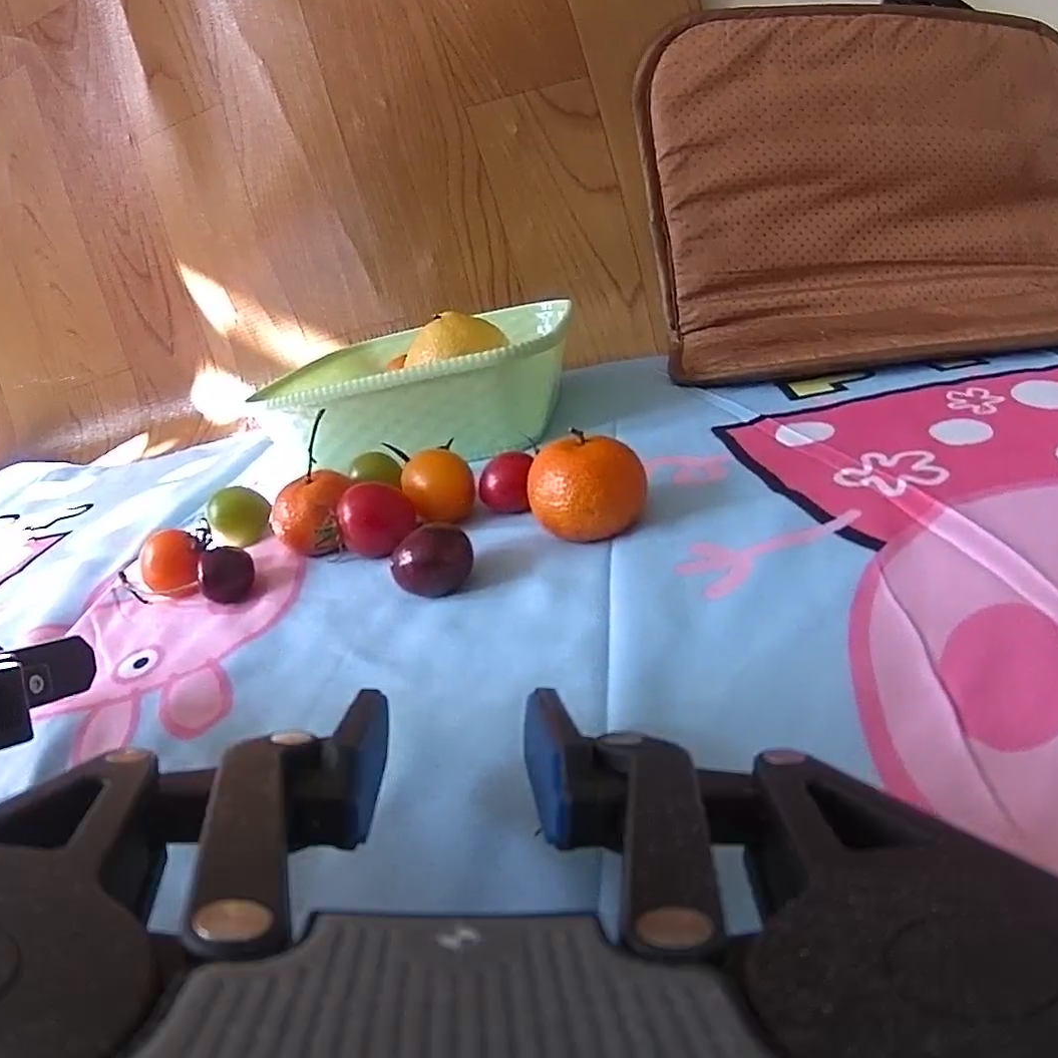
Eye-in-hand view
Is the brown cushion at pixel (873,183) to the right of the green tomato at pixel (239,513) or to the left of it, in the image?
right
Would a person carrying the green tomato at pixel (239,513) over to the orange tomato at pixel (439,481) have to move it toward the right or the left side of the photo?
right
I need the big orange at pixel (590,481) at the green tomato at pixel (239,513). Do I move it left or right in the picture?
left
